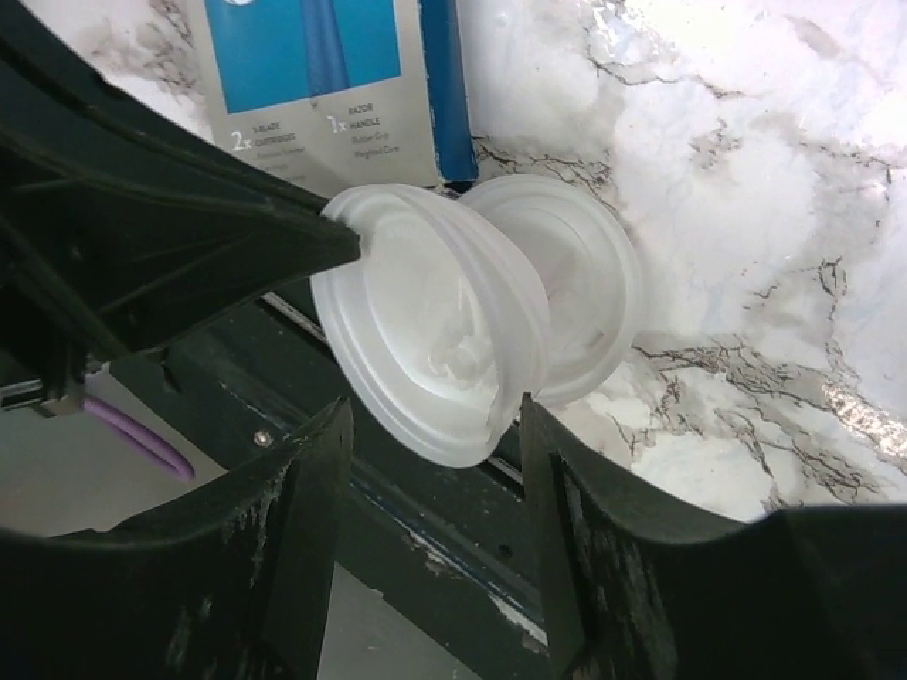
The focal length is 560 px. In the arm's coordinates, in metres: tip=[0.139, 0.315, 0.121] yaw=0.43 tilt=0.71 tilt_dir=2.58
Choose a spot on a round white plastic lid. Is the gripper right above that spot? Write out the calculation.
Round white plastic lid: at (577, 247)
Where the gripper would land: (475, 382)
Error right in the picture: about 0.014 m
Error up in the picture: about 0.035 m
Picture right, in the arm's axes = (cos(yaw), sin(yaw)) = (cos(0.43), sin(0.43)) = (0.909, 0.417)
Picture up, in the arm's axes = (-sin(yaw), cos(yaw)) = (-0.417, 0.909)
Move = error right * picture right + error up * picture up = 0.014 * (0.909, 0.417) + 0.035 * (-0.417, 0.909) = (-0.002, 0.038) m
Target = tip + move = (0.139, 0.315) + (-0.002, 0.038) = (0.137, 0.353) m
Length of the move = sqrt((-0.002)^2 + 0.038^2) = 0.038 m
Lined up (within 0.02 m)? 0.038 >= 0.02, so no
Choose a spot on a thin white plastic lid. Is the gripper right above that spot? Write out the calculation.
Thin white plastic lid: at (435, 322)
Where the gripper would land: (475, 382)
Error right in the picture: about -0.017 m
Error up in the picture: about 0.016 m
Picture right, in the arm's axes = (cos(yaw), sin(yaw)) = (cos(0.43), sin(0.43)) = (0.909, 0.417)
Picture up, in the arm's axes = (-sin(yaw), cos(yaw)) = (-0.417, 0.909)
Move = error right * picture right + error up * picture up = -0.017 * (0.909, 0.417) + 0.016 * (-0.417, 0.909) = (-0.022, 0.007) m
Target = tip + move = (0.139, 0.315) + (-0.022, 0.007) = (0.117, 0.322) m
Length of the move = sqrt((-0.022)^2 + 0.007^2) = 0.023 m
Lined up (within 0.02 m)? 0.023 >= 0.02, so no
